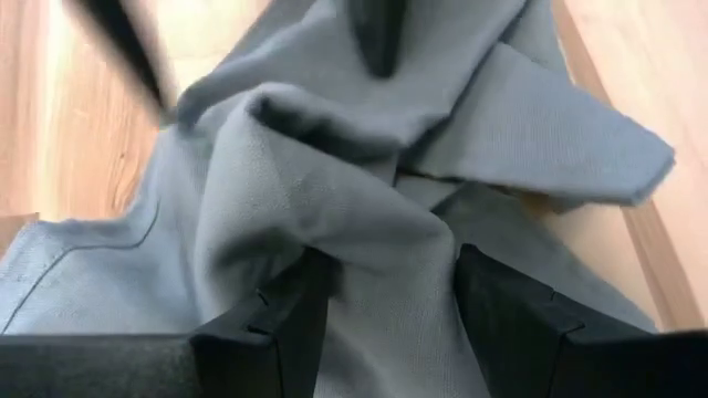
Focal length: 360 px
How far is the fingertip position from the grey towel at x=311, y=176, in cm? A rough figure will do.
4 cm
